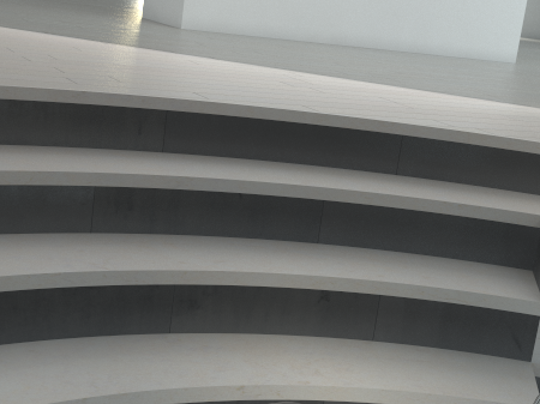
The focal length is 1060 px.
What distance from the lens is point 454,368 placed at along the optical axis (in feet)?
9.11

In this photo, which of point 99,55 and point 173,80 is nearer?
point 173,80

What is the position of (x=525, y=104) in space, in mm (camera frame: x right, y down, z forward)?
(1125, -427, 4704)

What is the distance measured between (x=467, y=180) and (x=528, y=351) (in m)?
0.79

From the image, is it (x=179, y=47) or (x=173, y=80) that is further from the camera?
(x=179, y=47)

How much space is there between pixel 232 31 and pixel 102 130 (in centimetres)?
363

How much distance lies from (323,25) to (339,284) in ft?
14.6

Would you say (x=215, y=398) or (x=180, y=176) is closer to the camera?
(x=215, y=398)

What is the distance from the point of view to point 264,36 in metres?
6.90

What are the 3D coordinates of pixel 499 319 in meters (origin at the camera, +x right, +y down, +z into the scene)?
(0.63, 0.32, 2.89)

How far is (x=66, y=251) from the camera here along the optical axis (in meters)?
2.77

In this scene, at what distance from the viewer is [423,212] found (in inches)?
126

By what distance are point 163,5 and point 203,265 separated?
436cm

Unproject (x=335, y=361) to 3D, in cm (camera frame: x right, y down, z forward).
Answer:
(17, 41, 272)

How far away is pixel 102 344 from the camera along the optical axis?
103 inches

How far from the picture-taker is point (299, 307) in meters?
2.86

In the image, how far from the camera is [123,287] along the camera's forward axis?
2.67 m

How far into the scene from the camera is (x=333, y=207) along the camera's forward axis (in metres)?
3.17

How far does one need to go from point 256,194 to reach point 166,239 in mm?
302

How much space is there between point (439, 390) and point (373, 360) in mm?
219

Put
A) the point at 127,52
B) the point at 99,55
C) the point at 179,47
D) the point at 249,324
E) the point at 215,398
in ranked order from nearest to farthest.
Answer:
1. the point at 215,398
2. the point at 249,324
3. the point at 99,55
4. the point at 127,52
5. the point at 179,47

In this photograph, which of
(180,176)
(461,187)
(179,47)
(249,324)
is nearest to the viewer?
(249,324)

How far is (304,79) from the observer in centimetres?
448
